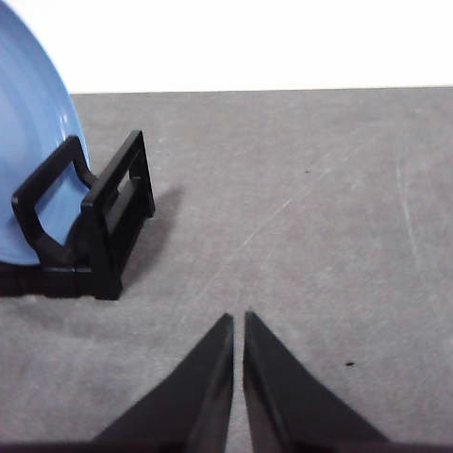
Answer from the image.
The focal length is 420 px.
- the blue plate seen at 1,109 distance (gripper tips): 295 millimetres.
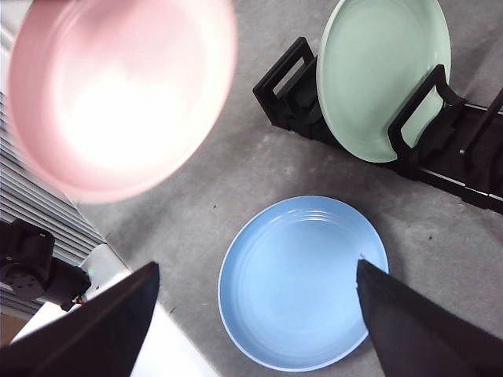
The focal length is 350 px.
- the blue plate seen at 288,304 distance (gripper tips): 295 millimetres.
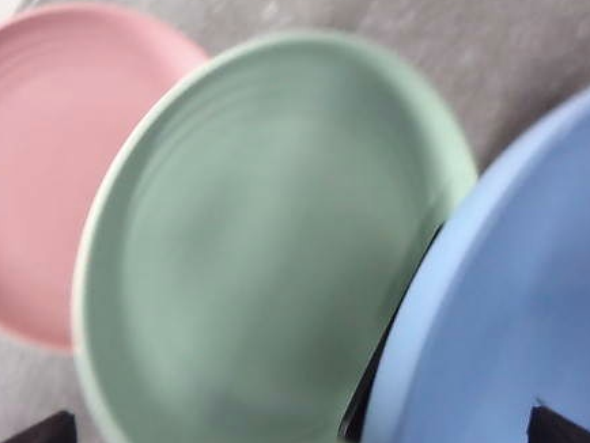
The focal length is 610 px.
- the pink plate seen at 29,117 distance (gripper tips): 308 millimetres.
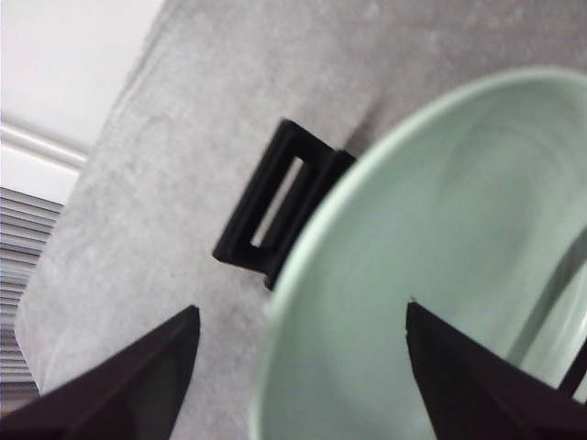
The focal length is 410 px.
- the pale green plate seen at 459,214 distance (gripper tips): 73 millimetres.
